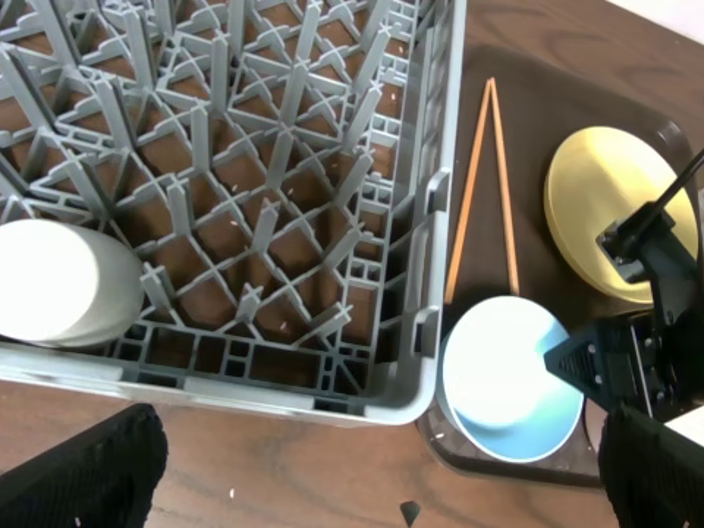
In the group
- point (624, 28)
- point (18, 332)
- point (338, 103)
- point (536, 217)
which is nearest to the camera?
point (18, 332)

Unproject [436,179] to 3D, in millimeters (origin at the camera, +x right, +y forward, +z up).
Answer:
(58, 324, 58)

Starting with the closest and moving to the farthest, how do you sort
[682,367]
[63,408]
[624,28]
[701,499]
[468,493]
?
[701,499], [682,367], [63,408], [468,493], [624,28]

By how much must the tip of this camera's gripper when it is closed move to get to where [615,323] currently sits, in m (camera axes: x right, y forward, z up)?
(0.161, 0.194, -0.003)

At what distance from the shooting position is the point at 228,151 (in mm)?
367

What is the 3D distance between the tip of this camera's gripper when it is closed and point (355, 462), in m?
0.274

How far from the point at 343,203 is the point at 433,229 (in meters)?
0.095

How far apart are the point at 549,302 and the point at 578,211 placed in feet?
0.333

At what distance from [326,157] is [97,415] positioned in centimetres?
24.6

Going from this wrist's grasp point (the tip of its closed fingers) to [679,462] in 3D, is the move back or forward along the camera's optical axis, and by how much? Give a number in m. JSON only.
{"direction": "back", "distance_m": 0.026}

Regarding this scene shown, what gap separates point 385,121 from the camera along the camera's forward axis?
0.412m

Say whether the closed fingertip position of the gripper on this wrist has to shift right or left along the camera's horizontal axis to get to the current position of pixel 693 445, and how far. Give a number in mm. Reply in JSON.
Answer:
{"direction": "right", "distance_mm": 50}

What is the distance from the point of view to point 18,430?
300 mm

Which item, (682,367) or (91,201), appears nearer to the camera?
(682,367)

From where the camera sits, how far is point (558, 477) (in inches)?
15.03

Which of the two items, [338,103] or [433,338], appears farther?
[338,103]

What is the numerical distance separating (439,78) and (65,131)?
273 millimetres

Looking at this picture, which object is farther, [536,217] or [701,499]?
[536,217]

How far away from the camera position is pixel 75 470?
0.235 ft

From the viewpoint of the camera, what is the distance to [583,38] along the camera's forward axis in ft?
1.749

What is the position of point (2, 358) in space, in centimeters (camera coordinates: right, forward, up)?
(-16.1, 22.6, -4.4)

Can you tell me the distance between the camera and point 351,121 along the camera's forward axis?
1.211ft

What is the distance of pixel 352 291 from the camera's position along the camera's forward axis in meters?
0.371

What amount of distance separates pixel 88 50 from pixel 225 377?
0.267 meters

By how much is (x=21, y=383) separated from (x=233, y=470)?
14.4 centimetres

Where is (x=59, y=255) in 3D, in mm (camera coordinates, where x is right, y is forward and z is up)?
(-141, 236, 4)

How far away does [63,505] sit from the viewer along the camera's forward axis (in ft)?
0.227
